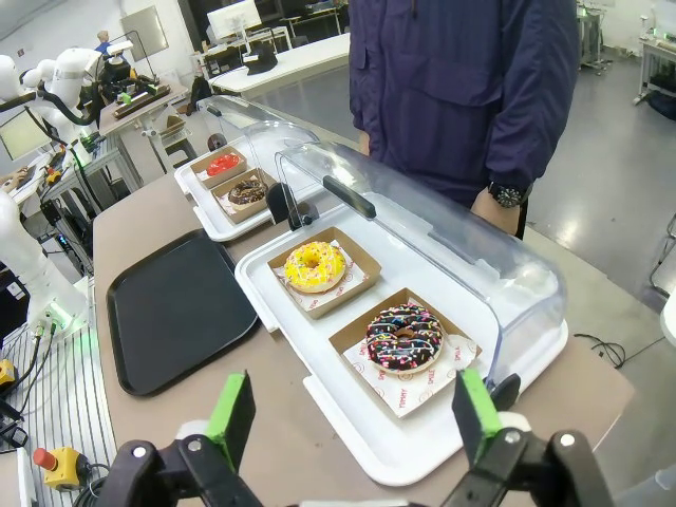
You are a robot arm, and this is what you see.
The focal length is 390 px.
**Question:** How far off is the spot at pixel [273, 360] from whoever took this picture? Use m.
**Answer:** 0.525 m.

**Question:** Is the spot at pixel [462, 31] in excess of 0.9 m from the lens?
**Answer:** No.

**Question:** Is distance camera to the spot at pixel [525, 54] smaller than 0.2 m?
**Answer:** No.

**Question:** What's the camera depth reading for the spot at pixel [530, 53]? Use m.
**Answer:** 0.400 m.

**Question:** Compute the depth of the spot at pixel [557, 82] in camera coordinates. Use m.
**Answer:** 0.410 m.

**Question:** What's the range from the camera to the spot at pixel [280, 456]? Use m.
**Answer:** 0.418 m.

